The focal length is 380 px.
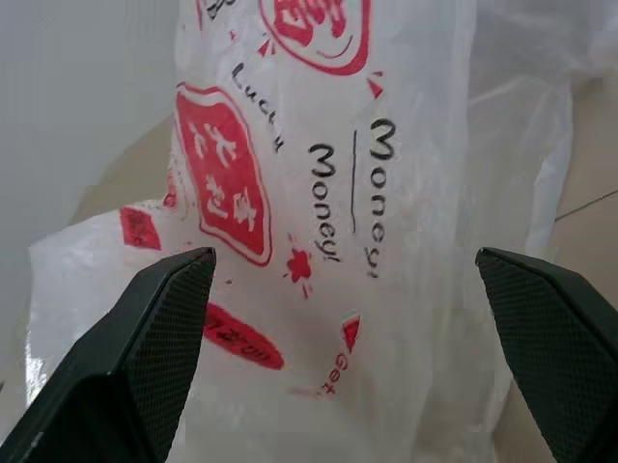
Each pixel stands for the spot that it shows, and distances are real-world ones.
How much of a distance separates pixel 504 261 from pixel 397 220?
0.056 meters

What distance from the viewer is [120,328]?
6.4 cm

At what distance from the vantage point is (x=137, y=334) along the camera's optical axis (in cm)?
6.4

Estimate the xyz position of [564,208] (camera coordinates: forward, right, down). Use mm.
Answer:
(184, 124, -11)

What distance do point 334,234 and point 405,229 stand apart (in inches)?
1.13

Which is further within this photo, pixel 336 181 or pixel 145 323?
pixel 336 181

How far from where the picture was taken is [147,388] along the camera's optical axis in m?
0.065

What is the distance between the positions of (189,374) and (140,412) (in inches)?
0.80

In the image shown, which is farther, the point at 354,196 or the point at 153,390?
the point at 354,196

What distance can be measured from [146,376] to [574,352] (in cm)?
7.6

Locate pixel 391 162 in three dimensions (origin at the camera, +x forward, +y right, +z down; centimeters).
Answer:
(14.2, 3.0, -2.5)

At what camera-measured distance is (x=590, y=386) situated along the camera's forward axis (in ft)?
0.211

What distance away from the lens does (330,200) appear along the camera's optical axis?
15.3 centimetres

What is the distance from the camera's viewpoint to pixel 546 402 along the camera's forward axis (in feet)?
0.251

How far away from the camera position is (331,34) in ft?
0.434

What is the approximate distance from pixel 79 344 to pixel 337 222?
0.107 metres

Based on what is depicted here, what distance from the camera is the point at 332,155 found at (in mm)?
144

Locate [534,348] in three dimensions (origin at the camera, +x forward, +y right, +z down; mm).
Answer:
(81, 48, 25)

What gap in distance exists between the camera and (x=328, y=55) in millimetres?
137

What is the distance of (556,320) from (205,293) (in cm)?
7.8
